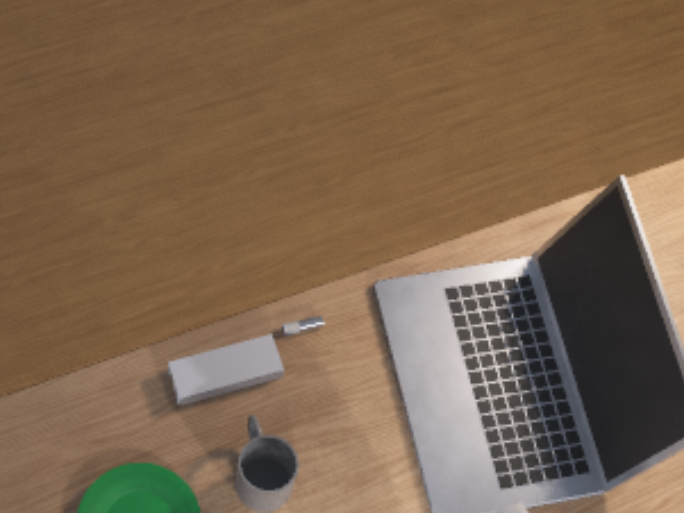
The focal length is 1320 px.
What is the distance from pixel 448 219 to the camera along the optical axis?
8.750 feet

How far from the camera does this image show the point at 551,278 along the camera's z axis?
164.2 centimetres

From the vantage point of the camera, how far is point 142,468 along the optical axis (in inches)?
58.73

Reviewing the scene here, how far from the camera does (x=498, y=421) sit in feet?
5.156

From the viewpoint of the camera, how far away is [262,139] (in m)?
2.699

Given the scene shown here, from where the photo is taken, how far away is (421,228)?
8.695 feet

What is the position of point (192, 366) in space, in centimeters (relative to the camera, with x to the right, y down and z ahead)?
(-17.7, 13.0, 154.4)

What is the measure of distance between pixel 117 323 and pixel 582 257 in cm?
115.1

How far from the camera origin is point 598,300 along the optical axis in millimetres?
1559

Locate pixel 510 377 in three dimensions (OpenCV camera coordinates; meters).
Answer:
(0.204, 0.147, 1.599)

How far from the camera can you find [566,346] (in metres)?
1.613
